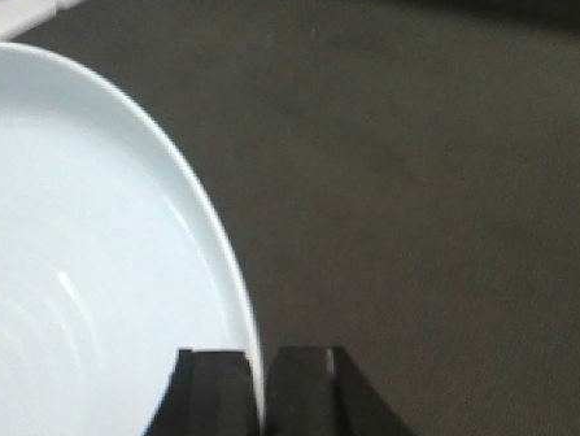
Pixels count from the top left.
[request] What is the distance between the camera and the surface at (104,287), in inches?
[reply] 6.6 inches.
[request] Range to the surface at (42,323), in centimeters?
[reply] 17.1 centimeters.
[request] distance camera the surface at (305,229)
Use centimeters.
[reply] 60.8 centimeters.
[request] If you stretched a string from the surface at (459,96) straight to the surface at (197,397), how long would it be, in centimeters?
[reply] 68.5 centimeters.
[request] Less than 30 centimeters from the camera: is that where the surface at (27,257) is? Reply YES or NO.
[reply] YES.
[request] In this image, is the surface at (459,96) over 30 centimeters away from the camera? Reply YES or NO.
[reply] YES.
